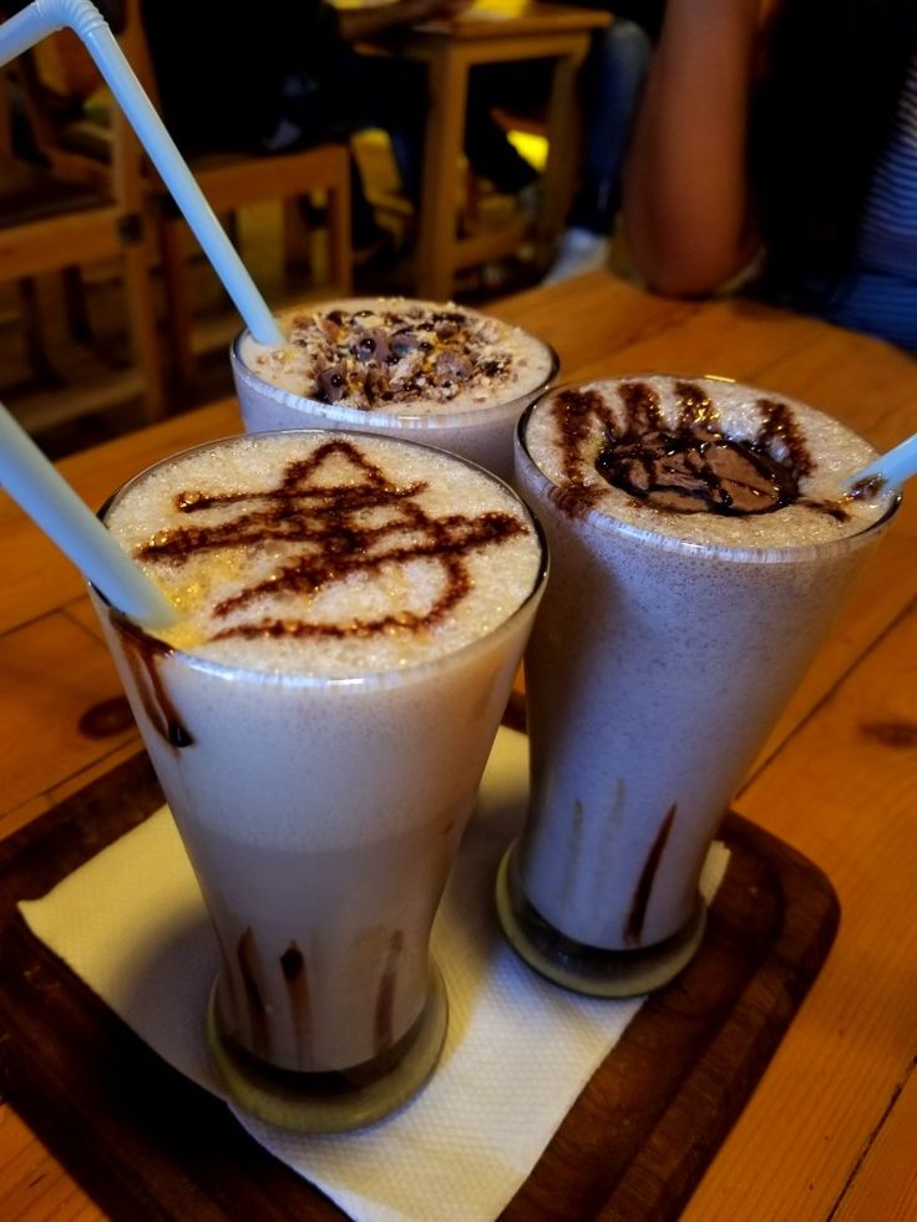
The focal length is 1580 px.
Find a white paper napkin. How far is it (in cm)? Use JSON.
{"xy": [484, 1039], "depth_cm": 38.6}
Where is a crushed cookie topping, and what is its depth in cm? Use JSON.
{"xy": [399, 354], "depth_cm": 43.2}
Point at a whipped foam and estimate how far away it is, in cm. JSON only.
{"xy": [327, 552], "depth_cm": 31.9}
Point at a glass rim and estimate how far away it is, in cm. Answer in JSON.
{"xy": [315, 679], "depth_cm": 28.3}
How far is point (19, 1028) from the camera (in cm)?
37.3
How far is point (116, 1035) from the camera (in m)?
0.376
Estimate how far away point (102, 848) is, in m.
0.420
